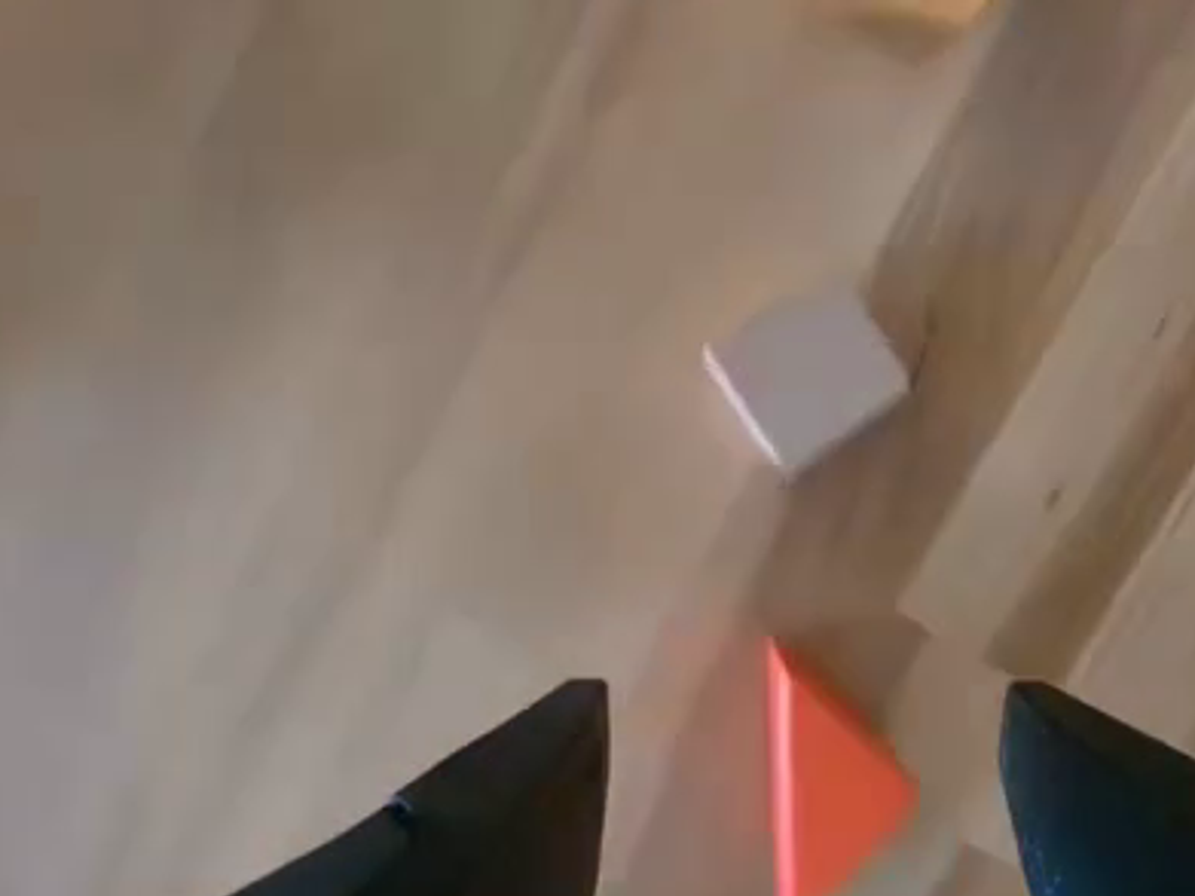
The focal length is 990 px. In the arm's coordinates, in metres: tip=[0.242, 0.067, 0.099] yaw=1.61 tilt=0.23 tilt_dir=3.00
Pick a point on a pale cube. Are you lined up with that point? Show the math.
Pale cube: at (805, 380)
Going straight down, the gripper lands at: (760, 584)
Gap right in the picture ~ 0.007 m
Gap up in the picture ~ 0.043 m
Picture right, in the arm's axes = (cos(yaw), sin(yaw)) = (cos(1.61), sin(1.61)) = (-0.039, 0.999)
Picture up, in the arm's axes = (-sin(yaw), cos(yaw)) = (-0.999, -0.039)
Move = gap right * picture right + gap up * picture up = 0.007 * (-0.039, 0.999) + 0.043 * (-0.999, -0.039) = (-0.043, 0.005) m
Target = tip + move = (0.242, 0.067) + (-0.043, 0.005) = (0.199, 0.072) m
Length of the move = sqrt((-0.043)**2 + 0.005**2) = 0.043 m
Lined up (within 0.02 m)? 0.043 >= 0.02, so no
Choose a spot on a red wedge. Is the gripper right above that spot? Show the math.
Red wedge: at (823, 787)
Going straight down, the gripper lands at: (760, 584)
Gap right in the picture ~ 0.012 m
Gap up in the picture ~ -0.041 m
Picture right, in the arm's axes = (cos(yaw), sin(yaw)) = (cos(1.61), sin(1.61)) = (-0.039, 0.999)
Picture up, in the arm's axes = (-sin(yaw), cos(yaw)) = (-0.999, -0.039)
Move = gap right * picture right + gap up * picture up = 0.012 * (-0.039, 0.999) + (-0.041) * (-0.999, -0.039) = (0.040, 0.014) m
Target = tip + move = (0.242, 0.067) + (0.040, 0.014) = (0.282, 0.081) m
Length of the move = sqrt(0.040**2 + 0.014**2) = 0.042 m
Lined up (within 0.02 m)? 0.042 >= 0.02, so no
